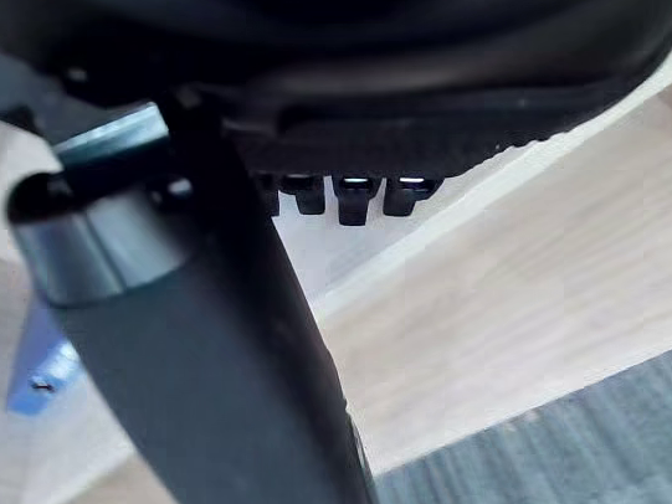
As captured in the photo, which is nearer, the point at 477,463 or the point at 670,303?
the point at 670,303

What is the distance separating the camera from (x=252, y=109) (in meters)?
0.065

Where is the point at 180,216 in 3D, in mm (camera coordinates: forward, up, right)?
(45, 4, -18)

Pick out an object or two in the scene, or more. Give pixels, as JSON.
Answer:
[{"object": "blue folder", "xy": [40, 365]}]

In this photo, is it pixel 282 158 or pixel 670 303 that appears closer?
pixel 282 158

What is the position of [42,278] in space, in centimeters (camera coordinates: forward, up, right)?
(4.5, -0.3, -3.6)

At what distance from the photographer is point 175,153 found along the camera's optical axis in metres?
0.046

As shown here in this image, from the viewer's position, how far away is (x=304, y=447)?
5.9cm

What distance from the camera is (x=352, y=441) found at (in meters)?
0.069

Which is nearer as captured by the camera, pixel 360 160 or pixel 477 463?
pixel 360 160

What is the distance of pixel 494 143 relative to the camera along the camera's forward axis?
3.02 inches

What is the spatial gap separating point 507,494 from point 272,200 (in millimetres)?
566

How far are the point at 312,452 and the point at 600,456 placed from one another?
1.821 feet

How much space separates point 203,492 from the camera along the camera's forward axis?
0.061 metres

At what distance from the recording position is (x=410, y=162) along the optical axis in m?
0.082

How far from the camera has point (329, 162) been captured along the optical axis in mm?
80

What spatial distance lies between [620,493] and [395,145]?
56.7cm

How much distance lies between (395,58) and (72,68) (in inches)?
1.76
